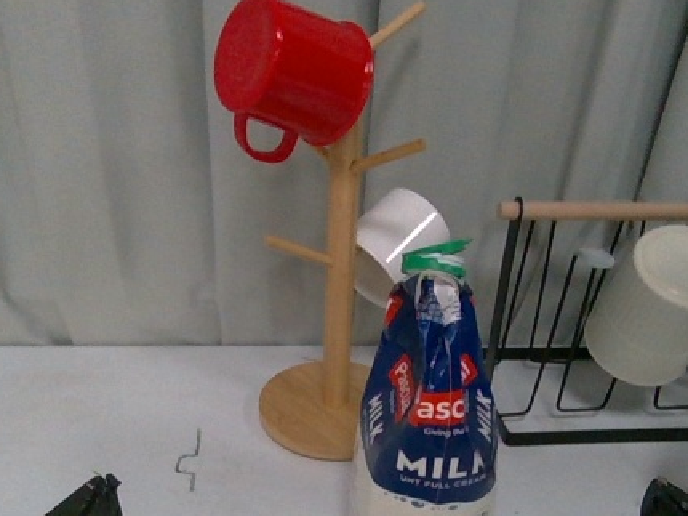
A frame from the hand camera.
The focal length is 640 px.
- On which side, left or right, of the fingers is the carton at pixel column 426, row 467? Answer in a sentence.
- Relative to my fingers, the carton at pixel column 426, row 467 is on my right.
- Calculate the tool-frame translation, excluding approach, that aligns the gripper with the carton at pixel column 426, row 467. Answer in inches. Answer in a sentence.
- It's 1.7 inches right and 4.8 inches down in the gripper's frame.
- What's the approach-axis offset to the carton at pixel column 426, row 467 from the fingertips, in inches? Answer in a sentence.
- Moving straight along its axis, the tool tip reaches the level of the carton at pixel column 426, row 467 after 5.8 inches.
